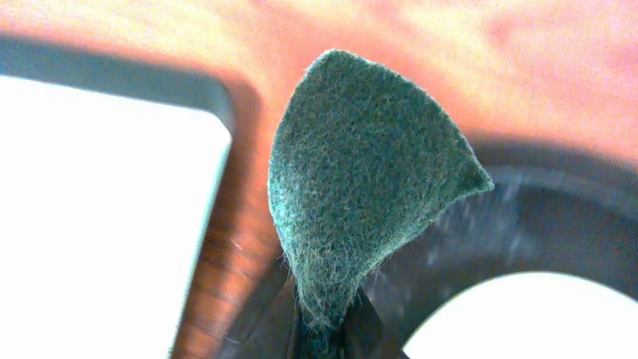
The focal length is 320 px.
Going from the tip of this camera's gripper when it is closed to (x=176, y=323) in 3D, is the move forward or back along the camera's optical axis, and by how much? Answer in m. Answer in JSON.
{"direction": "forward", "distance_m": 0.066}

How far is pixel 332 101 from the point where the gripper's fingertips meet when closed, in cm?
5.8

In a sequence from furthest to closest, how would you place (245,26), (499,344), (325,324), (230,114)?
1. (245,26)
2. (230,114)
3. (499,344)
4. (325,324)

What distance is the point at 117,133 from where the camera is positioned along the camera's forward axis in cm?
19.1

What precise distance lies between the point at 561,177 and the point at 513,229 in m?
0.049

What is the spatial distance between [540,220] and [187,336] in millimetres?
212

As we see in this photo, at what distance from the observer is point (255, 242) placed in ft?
0.595

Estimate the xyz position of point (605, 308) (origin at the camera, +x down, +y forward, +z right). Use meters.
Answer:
(0.073, 0.183, 0.162)

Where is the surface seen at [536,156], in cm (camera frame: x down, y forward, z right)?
(-1.6, 20.6, 13.8)

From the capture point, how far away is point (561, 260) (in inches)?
7.51

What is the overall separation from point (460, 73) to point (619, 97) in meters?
0.126

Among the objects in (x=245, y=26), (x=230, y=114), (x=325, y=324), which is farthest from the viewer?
(x=245, y=26)

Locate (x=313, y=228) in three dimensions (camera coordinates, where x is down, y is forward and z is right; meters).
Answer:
(0.013, 0.088, -0.002)

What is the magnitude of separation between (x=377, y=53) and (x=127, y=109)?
0.171 metres

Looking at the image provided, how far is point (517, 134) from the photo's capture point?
0.224 m

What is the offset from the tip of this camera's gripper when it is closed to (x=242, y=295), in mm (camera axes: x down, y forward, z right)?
(27, 76, -41)

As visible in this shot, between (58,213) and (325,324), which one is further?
(58,213)

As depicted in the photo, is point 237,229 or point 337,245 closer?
point 337,245

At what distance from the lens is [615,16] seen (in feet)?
0.893

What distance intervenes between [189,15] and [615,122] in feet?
1.048

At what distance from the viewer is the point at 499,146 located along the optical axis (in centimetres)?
21.6

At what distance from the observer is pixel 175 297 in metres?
0.165

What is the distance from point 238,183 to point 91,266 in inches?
3.40

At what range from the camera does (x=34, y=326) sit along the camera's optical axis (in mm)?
155

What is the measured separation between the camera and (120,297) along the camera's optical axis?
0.162 metres

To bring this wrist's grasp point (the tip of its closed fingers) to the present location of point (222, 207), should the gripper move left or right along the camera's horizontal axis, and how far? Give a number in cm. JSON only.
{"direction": "left", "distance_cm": 5.6}
